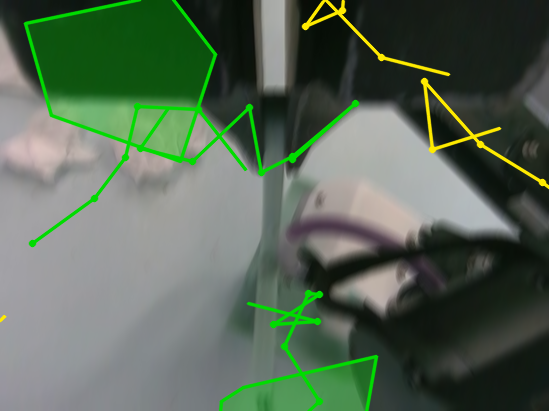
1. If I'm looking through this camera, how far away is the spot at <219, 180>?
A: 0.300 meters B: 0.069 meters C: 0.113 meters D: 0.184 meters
A: 0.300 meters
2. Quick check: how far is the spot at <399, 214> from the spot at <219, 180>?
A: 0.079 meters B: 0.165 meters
B: 0.165 meters
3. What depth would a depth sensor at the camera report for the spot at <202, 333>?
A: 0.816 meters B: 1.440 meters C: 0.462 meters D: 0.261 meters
D: 0.261 meters
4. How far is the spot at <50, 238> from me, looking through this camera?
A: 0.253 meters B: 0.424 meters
A: 0.253 meters
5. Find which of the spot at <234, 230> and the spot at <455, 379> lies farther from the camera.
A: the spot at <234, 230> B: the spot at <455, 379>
A: the spot at <234, 230>
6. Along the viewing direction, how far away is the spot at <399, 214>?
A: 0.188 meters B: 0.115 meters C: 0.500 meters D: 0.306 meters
A: 0.188 meters
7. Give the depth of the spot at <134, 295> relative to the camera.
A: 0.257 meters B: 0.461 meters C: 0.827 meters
A: 0.257 meters
